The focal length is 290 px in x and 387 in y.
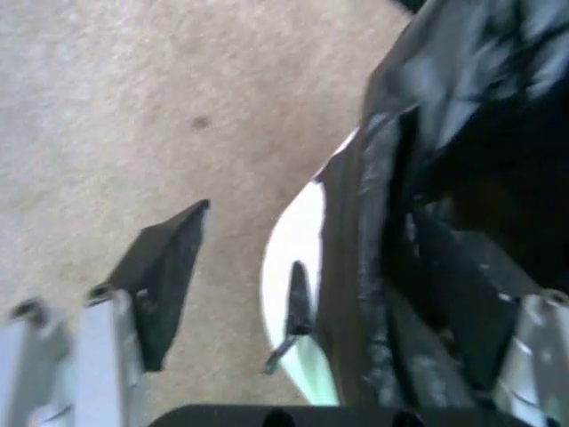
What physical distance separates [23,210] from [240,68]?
272 millimetres

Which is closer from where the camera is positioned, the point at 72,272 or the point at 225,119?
the point at 72,272

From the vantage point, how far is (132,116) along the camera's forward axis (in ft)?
1.107

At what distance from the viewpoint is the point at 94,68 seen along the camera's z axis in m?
0.332

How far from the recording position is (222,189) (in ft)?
1.169

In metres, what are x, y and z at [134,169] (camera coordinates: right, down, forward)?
(-0.172, -0.040, 0.329)

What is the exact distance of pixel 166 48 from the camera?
361mm

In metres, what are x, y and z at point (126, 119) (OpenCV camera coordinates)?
(-0.185, -0.085, 0.335)

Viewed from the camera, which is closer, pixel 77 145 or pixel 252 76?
pixel 77 145

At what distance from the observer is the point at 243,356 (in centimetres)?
33.7

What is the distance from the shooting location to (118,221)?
316 mm

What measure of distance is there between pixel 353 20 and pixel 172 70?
0.286 m

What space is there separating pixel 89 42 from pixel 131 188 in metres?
0.141

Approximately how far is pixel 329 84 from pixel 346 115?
0.140 ft

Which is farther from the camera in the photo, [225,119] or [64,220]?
[225,119]

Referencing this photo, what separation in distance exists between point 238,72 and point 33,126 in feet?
0.772

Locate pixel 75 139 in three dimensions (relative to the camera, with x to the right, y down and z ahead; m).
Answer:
(-0.232, -0.064, 0.315)

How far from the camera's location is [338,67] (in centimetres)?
43.5

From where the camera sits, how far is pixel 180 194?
34.0cm

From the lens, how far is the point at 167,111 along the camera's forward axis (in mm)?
350

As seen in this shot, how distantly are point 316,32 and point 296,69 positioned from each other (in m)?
0.062
